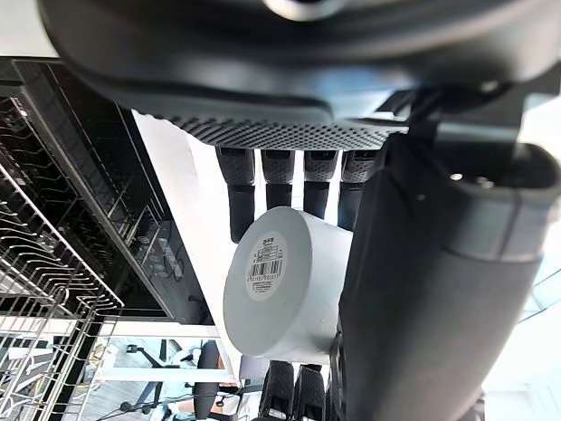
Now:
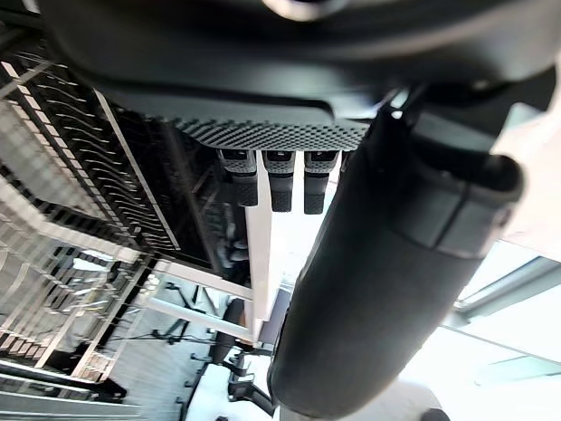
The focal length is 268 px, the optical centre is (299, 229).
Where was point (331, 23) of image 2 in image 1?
on the gripper
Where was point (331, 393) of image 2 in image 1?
on the gripper
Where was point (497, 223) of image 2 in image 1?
on the gripper
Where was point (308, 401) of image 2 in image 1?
on the gripper
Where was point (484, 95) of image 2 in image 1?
on the gripper
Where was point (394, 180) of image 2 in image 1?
on the gripper
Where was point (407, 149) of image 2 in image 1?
on the gripper
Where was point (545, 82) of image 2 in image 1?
on the gripper
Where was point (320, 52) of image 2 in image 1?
on the gripper
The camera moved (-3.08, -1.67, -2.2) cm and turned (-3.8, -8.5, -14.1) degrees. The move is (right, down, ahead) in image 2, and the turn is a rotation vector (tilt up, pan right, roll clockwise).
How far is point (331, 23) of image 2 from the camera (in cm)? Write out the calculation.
In image 1: it moves with the camera, so can't triangulate
Estimated depth: about 3.7 cm
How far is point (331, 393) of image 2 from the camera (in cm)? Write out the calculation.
In image 1: it moves with the camera, so can't triangulate
Estimated depth: about 6.4 cm
